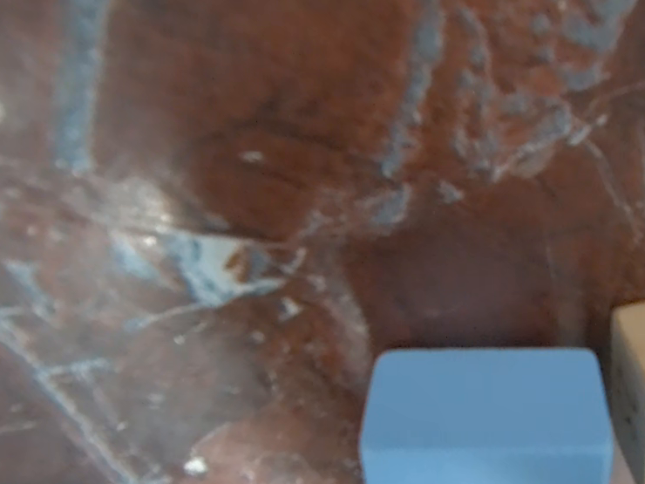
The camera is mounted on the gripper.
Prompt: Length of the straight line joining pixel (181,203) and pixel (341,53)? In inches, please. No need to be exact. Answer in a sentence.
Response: It's about 1 inch.

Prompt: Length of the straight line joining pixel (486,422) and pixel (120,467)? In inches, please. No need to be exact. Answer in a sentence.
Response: It's about 2 inches.

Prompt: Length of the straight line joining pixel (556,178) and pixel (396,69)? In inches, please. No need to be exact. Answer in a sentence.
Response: It's about 1 inch.

